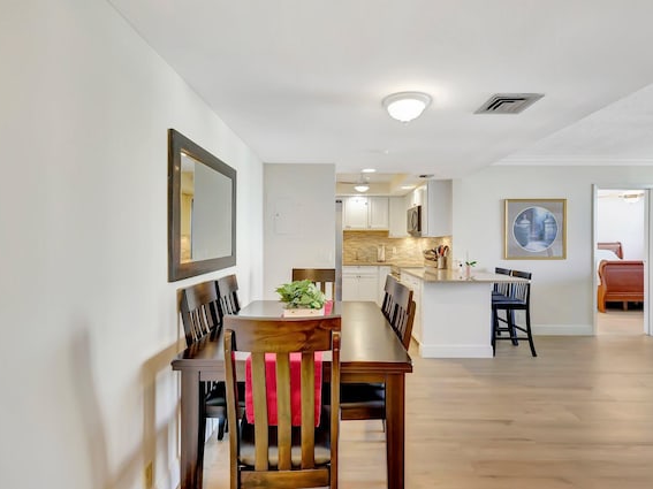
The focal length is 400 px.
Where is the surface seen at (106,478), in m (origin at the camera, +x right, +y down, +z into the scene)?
(-0.79, 0.84, 1.44)

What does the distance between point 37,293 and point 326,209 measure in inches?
141

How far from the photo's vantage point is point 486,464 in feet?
7.57

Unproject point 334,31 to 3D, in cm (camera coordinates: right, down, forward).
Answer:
(3, -88, 165)

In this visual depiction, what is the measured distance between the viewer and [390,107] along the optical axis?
7.77ft

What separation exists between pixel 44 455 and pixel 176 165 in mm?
1334

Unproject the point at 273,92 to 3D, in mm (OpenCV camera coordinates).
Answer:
(-310, -893, 2351)

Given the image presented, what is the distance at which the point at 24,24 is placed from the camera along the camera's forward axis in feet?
3.56

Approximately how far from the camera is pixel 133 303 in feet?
5.40

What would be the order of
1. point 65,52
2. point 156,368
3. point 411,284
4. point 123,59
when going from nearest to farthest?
1. point 65,52
2. point 123,59
3. point 156,368
4. point 411,284

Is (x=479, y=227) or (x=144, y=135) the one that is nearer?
(x=144, y=135)

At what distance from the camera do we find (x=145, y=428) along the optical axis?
175 cm

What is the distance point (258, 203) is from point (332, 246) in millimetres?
964

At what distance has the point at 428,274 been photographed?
4.90 metres

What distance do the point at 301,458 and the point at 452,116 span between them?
2.37m

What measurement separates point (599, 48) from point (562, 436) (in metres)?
2.35

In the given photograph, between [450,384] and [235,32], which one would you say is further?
[450,384]

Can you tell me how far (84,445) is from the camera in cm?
133

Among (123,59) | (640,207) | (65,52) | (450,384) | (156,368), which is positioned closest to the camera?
(65,52)

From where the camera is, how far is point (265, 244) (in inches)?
180

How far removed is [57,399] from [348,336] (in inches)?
50.7

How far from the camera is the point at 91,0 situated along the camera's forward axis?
138 centimetres

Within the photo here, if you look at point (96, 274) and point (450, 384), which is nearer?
point (96, 274)
